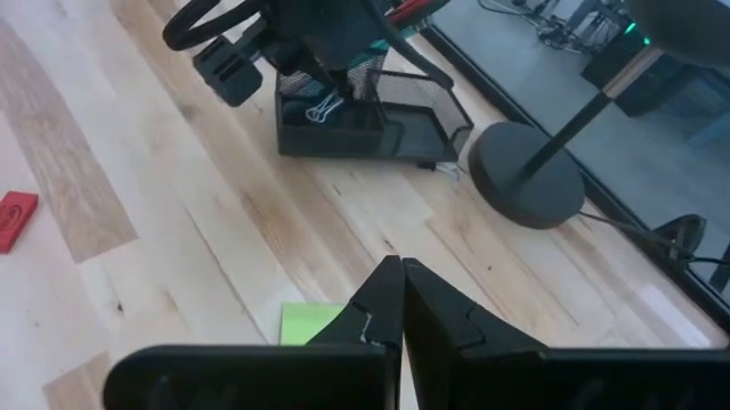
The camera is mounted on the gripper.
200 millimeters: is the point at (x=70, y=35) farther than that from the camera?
yes
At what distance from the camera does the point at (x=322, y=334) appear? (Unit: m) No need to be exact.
0.06
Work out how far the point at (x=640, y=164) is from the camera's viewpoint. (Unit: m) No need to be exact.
2.19
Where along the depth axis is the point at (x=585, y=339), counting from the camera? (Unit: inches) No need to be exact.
15
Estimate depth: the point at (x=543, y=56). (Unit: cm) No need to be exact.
256
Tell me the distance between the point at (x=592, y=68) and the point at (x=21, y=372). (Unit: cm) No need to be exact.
314
